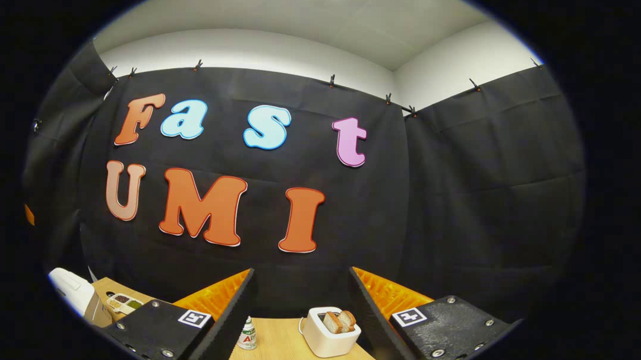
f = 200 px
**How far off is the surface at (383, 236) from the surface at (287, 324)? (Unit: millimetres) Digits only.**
666

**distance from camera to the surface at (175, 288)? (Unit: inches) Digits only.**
21.1

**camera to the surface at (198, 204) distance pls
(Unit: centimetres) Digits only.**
64.0

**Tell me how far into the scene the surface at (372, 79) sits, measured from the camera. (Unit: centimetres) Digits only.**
182.6

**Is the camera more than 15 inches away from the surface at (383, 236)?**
yes

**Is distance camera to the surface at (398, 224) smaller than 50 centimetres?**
no

